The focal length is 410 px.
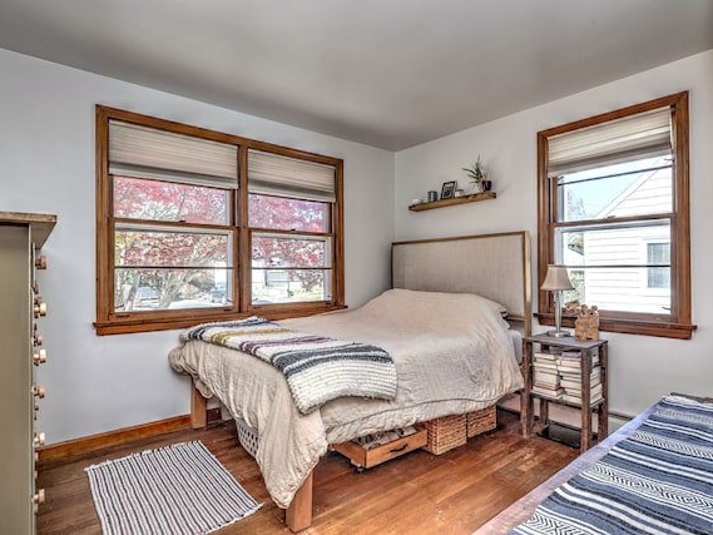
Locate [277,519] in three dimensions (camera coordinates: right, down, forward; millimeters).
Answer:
(-362, 1161, 1900)

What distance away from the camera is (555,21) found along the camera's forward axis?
206 cm

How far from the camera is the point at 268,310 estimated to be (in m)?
3.46

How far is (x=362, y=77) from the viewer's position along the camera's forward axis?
268cm

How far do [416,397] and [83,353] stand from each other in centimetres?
212

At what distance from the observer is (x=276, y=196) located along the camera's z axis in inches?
140

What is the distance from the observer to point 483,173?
350 centimetres

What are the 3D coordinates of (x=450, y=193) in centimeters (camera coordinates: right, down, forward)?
(86, -68, 373)

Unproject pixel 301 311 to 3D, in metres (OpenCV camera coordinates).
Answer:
(-0.49, 0.39, 3.66)

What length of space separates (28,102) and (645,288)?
13.2ft

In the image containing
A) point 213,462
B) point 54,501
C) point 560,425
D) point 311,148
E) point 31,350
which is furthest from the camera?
point 311,148

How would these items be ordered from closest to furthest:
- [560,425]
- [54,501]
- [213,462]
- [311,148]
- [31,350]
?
[31,350]
[54,501]
[213,462]
[560,425]
[311,148]

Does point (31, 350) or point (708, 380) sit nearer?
point (31, 350)

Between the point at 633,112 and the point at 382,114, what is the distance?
1751mm

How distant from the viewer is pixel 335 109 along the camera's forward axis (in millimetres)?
3234

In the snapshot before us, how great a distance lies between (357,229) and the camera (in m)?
4.08

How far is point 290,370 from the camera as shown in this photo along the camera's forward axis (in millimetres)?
1791

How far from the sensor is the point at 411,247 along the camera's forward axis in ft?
13.3

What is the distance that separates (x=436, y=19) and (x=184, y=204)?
215 cm

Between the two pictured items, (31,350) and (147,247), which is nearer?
(31,350)

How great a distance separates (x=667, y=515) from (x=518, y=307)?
229 cm

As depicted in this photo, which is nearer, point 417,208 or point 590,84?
point 590,84

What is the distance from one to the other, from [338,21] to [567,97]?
1859 mm
